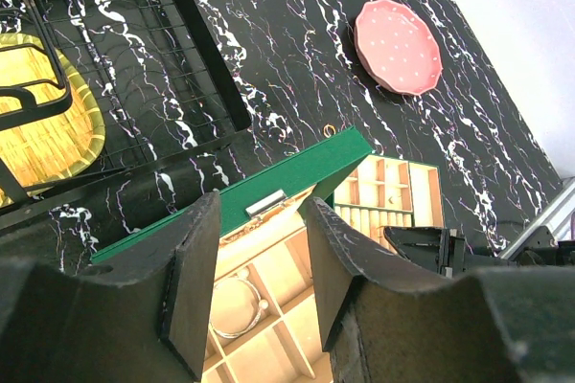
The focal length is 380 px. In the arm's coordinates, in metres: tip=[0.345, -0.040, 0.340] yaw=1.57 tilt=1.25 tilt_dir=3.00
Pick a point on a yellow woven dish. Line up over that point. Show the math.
Yellow woven dish: at (50, 148)
Going straight down, the gripper lands at: (156, 262)
Gap right in the picture ~ -0.126 m
Gap up in the picture ~ 0.107 m
Picture right, in the arm's axes = (cos(yaw), sin(yaw)) = (cos(1.57), sin(1.57)) = (0.001, 1.000)
Picture up, in the arm's axes = (-sin(yaw), cos(yaw)) = (-1.000, 0.001)
Move = gap right * picture right + gap up * picture up = -0.126 * (0.001, 1.000) + 0.107 * (-1.000, 0.001) = (-0.107, -0.126) m
Target = tip + move = (0.345, -0.040) + (-0.107, -0.126) = (0.238, -0.166) m
Distance to move = sqrt((-0.107)**2 + (-0.126)**2) = 0.165 m
Lined up to begin with (within 0.02 m)? 0.165 >= 0.02, so no
